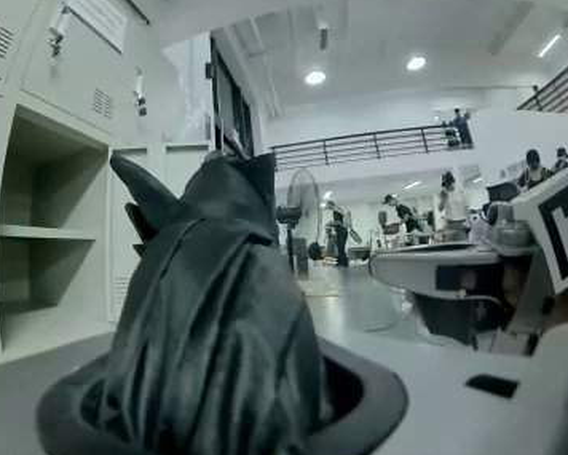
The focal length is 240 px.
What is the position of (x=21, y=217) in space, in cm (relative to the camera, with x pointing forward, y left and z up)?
(46.0, 78.7, 0.1)

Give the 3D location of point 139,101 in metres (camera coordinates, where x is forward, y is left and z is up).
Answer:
(0.537, 0.394, 0.359)

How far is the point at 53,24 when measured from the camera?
236mm

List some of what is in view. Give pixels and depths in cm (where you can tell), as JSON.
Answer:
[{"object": "open locker", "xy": [53, 249], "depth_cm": 47.1}, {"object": "umbrella", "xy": [211, 329]}]

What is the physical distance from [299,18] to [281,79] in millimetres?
1731

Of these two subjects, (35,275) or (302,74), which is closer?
(35,275)

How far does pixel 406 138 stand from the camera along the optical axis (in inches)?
226.36

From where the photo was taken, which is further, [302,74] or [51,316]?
[302,74]

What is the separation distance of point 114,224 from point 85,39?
1.531 ft

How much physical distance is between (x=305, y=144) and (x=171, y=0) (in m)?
5.416

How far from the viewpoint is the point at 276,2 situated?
119.1 cm

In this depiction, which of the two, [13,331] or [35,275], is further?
[35,275]

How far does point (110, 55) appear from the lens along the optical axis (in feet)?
1.379

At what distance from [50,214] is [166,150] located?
1.385ft

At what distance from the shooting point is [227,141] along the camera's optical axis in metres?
3.843

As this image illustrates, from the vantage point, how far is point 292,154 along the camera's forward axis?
6399 millimetres

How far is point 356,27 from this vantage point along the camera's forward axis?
3719 mm

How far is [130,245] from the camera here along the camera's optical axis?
463mm
